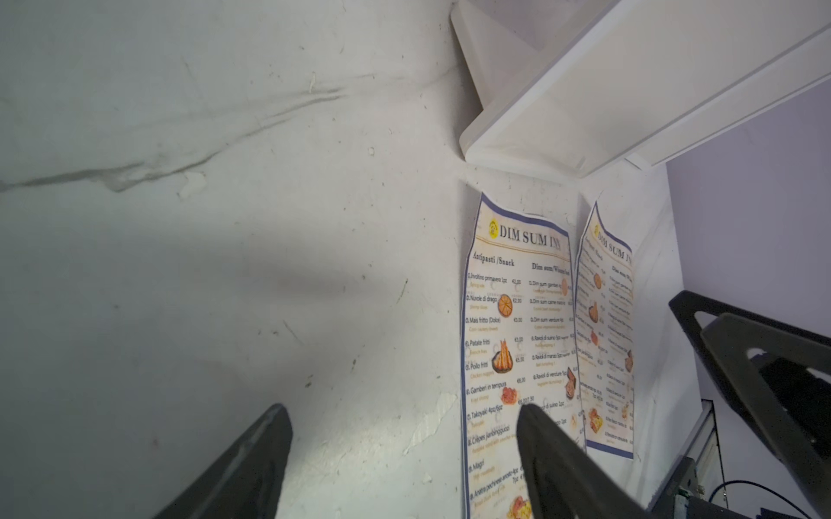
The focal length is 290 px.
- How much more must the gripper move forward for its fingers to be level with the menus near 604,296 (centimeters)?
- ~18.5 cm.
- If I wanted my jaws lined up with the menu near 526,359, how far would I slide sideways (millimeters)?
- 82 mm right.
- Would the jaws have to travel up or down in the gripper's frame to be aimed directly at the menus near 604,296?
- Down.
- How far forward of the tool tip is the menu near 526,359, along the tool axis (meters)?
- ~0.089 m.
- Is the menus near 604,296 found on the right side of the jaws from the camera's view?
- Yes.
